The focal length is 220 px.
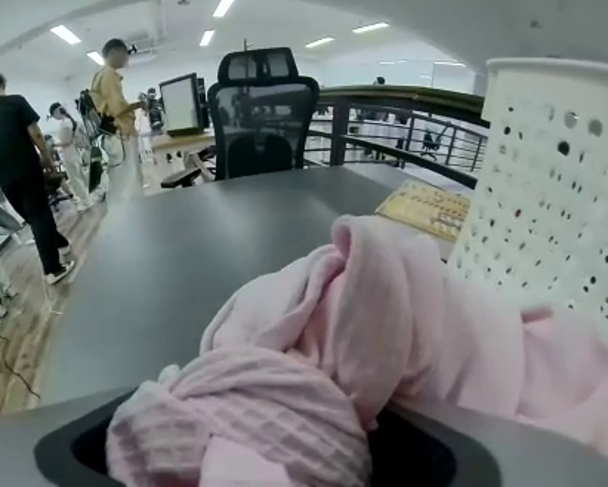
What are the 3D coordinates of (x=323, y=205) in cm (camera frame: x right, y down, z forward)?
(3.4, -6.8, 40.2)

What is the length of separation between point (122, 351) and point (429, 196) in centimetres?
50.8

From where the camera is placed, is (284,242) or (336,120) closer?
(284,242)

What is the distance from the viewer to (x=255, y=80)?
885 mm

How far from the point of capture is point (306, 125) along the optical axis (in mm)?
977

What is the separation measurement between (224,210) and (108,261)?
199 mm

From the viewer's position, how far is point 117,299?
17.8cm

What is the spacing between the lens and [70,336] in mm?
127

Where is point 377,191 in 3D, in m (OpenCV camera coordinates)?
(0.160, -0.113, 0.486)

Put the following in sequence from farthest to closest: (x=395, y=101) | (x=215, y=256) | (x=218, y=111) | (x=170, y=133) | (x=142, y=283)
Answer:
(x=170, y=133)
(x=218, y=111)
(x=395, y=101)
(x=215, y=256)
(x=142, y=283)

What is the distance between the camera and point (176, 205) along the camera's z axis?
384 mm

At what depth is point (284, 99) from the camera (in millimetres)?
928

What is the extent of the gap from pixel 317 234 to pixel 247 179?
0.915 feet

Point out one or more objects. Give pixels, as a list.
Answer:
- crumpled pink waffle-knit cloth [376, 310]

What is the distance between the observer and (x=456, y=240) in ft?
0.915

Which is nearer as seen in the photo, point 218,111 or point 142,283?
point 142,283

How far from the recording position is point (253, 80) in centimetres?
88.5

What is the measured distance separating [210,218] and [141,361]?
251mm
